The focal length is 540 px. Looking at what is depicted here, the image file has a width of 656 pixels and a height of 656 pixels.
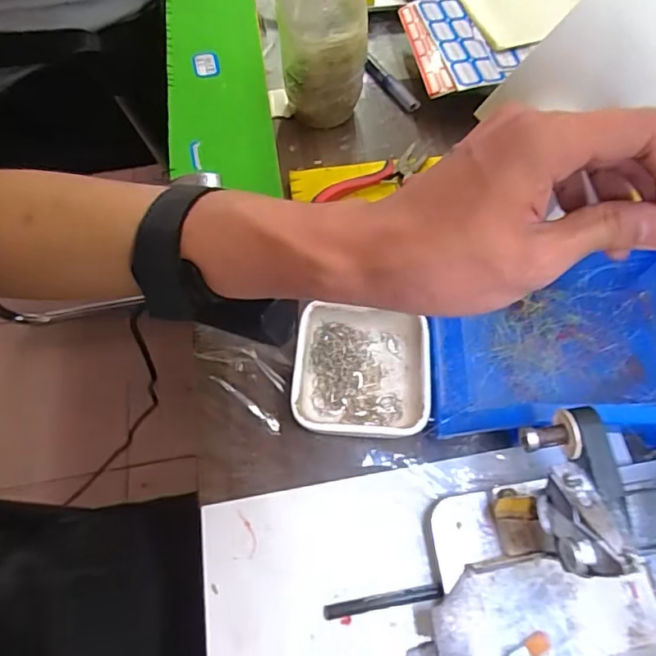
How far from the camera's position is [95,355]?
1104 millimetres

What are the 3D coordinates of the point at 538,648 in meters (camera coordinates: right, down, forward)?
(0.105, 0.153, 0.292)

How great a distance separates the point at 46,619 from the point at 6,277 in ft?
0.821

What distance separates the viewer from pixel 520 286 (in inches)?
7.51

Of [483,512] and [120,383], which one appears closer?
[483,512]

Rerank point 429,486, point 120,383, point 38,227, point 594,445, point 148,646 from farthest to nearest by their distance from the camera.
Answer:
point 120,383 → point 148,646 → point 429,486 → point 38,227 → point 594,445

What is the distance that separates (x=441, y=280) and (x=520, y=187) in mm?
42

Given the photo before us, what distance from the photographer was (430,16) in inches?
17.46

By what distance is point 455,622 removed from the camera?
298 mm

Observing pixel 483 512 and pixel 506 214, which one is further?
pixel 483 512

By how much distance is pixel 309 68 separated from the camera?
1.235 feet

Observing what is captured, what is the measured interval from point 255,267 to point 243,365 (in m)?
0.155

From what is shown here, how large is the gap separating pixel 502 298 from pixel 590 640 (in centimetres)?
21.0

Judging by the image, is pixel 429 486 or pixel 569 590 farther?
pixel 429 486

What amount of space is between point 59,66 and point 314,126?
1.037ft

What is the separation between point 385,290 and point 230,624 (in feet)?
0.714

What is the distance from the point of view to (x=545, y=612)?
304 mm

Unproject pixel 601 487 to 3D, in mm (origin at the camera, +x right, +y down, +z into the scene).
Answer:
(106, 59, 217)

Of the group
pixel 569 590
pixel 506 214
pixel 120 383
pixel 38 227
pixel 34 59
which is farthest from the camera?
pixel 120 383

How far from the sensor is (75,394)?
1117 mm

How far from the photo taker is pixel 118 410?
110.8cm

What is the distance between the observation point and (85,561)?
44.8 cm

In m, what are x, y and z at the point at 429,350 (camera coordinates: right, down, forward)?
(0.065, 0.011, 0.343)
